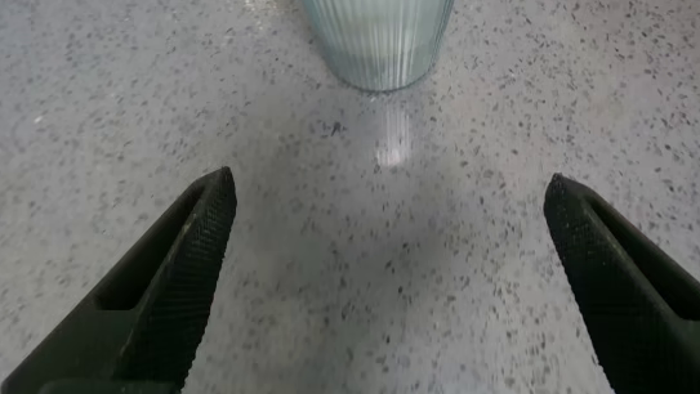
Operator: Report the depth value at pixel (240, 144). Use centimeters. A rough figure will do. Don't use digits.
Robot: twenty-four centimetres
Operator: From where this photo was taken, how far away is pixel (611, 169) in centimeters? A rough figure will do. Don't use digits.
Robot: twenty-two centimetres
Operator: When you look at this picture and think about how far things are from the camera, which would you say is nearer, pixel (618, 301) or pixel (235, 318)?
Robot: pixel (618, 301)
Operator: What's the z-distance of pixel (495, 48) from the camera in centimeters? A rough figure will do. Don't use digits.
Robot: twenty-four centimetres
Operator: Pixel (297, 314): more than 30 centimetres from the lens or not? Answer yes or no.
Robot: no
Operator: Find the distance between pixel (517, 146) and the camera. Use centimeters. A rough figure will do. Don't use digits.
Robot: twenty-three centimetres
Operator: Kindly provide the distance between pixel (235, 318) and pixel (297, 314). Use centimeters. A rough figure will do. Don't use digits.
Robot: three centimetres
